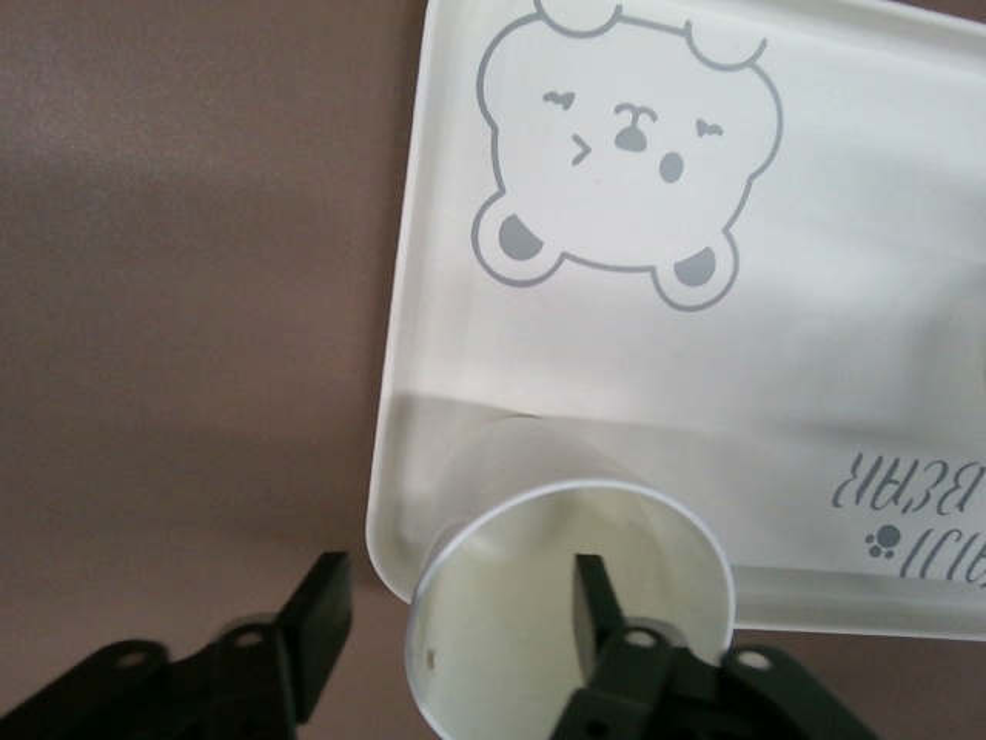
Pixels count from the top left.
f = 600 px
the tray @ 865,278 depth along approach from the gripper tips: 6.0 cm.
left/right shift for the tray @ 865,278: Right 14.4 cm.
